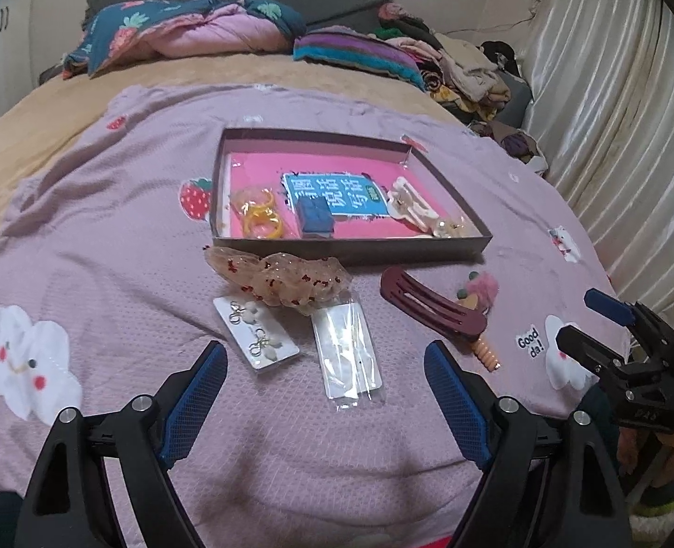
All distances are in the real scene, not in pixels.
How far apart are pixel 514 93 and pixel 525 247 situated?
6.016ft

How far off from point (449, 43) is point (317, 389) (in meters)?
2.22

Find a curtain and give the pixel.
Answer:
[615, 113]

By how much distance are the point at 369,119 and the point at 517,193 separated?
0.36 meters

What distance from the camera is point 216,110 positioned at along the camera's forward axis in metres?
0.43

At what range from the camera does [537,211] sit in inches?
19.13

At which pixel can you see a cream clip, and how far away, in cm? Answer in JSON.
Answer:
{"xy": [411, 205], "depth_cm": 32.6}

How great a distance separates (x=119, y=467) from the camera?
4.63 inches

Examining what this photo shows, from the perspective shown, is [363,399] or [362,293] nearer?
[363,399]

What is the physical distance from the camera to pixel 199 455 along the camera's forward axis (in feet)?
0.47

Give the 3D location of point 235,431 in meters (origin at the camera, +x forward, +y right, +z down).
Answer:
(0.159, -0.064, 0.102)

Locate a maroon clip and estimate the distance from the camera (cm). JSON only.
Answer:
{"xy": [432, 308], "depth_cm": 25.3}

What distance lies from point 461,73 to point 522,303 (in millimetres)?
1744

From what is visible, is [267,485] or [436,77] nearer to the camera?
[267,485]

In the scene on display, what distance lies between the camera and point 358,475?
0.518 ft

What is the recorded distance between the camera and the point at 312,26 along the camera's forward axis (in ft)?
4.58

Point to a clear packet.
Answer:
(348, 353)

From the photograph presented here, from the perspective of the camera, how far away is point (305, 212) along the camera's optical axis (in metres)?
0.27

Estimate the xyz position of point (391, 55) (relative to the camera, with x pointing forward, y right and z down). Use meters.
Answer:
(1.005, 0.257, -0.972)

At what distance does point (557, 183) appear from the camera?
1284 millimetres

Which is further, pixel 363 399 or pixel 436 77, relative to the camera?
pixel 436 77

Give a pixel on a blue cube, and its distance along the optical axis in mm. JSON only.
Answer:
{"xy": [315, 214], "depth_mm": 270}

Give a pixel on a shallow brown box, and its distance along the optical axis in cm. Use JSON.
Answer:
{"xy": [353, 245], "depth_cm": 24.5}
